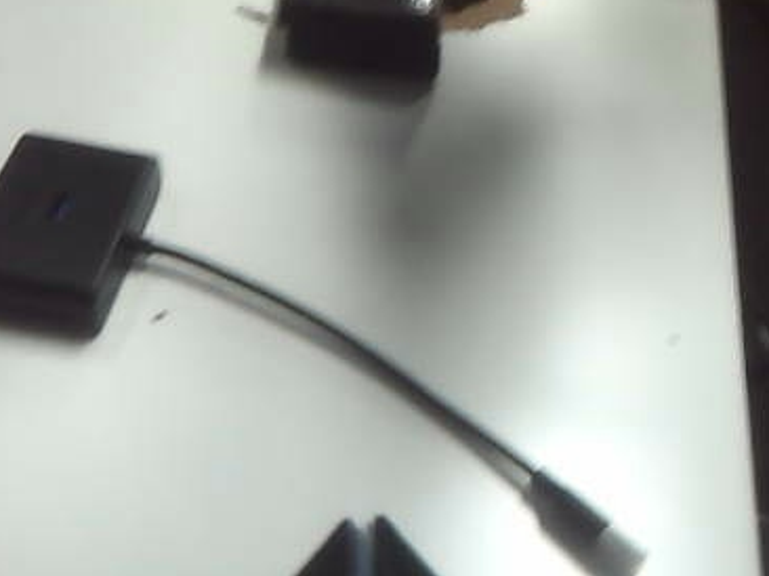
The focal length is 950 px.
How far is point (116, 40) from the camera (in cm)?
41.6
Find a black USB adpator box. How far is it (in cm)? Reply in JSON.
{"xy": [38, 257], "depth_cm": 31.4}
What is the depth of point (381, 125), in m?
0.40
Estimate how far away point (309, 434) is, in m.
0.31
